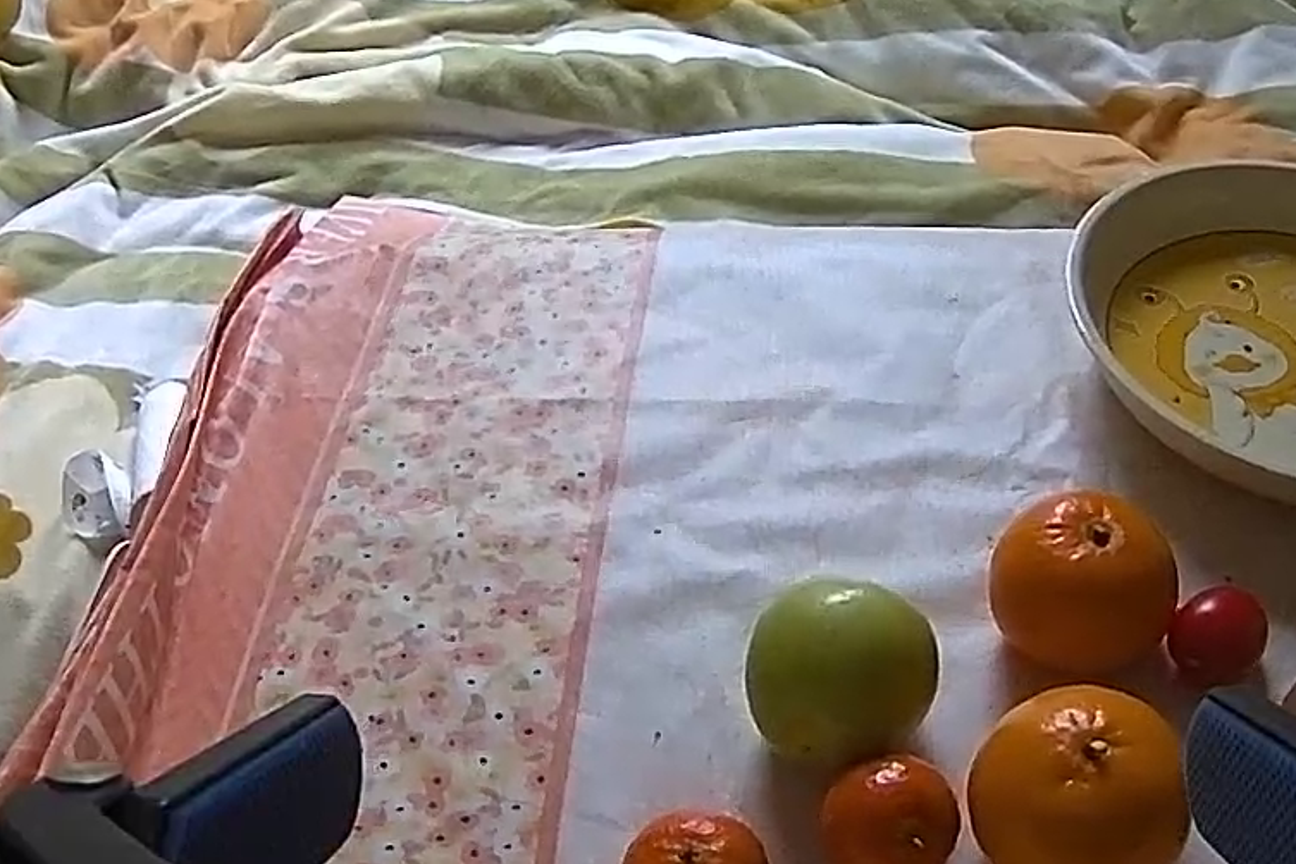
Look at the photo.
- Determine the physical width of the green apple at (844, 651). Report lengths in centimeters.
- 5.4 cm
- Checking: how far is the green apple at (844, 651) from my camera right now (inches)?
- 13.6 in
